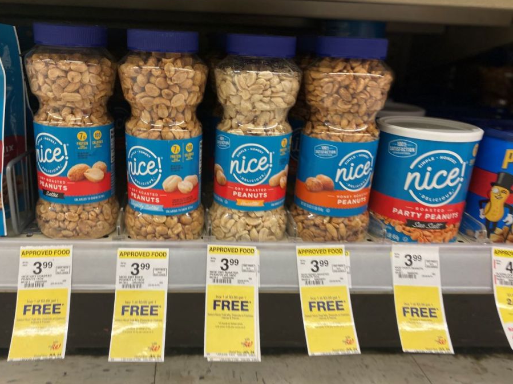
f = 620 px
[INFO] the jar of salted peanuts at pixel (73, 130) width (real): 0.068 meters
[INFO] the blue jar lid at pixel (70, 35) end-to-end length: 0.061 meters
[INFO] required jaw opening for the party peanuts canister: 0.114 meters
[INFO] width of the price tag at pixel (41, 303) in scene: 0.043 meters
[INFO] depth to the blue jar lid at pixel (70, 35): 0.514 meters
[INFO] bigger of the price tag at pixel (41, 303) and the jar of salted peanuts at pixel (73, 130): the jar of salted peanuts
